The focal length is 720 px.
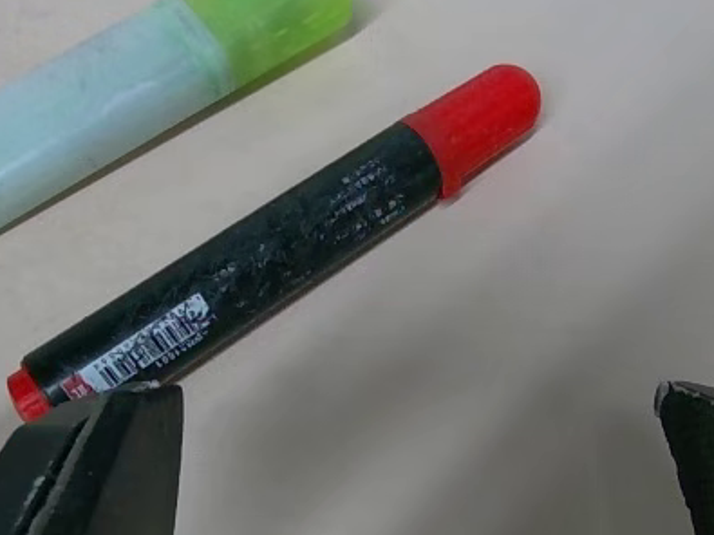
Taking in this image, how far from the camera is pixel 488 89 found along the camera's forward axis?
0.14 meters

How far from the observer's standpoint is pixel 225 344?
0.13 meters

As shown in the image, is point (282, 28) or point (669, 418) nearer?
point (669, 418)

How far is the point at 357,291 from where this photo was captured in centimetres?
14.2

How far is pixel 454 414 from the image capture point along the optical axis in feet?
0.42

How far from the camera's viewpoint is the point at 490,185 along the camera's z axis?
152 millimetres

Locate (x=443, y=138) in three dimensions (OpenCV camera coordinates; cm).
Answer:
(1.6, -2.4, 13.7)

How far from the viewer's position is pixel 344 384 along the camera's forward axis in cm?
13.2

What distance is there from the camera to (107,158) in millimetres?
144

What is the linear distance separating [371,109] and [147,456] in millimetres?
101

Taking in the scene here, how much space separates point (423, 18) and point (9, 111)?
3.64 inches

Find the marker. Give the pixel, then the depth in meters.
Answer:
(282,230), 0.128 meters

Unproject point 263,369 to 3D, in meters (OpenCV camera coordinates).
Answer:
(-0.018, 0.020, 0.135)

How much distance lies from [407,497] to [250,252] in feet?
0.17

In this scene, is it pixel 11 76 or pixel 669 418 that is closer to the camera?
pixel 669 418

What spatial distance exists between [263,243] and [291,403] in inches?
1.19

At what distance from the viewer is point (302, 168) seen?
153 mm
